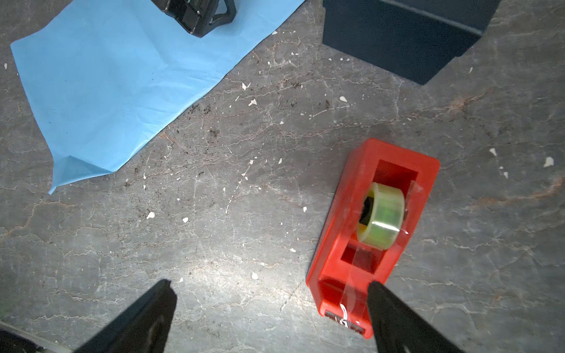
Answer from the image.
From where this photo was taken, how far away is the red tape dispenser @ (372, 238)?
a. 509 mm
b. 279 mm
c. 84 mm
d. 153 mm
d.
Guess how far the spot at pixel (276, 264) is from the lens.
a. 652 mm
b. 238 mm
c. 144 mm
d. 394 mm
b.
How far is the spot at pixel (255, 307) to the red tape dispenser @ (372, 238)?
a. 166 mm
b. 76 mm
a.
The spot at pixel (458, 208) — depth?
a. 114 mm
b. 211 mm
b.
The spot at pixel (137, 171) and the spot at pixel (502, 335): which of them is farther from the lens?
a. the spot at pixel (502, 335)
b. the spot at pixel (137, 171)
b.
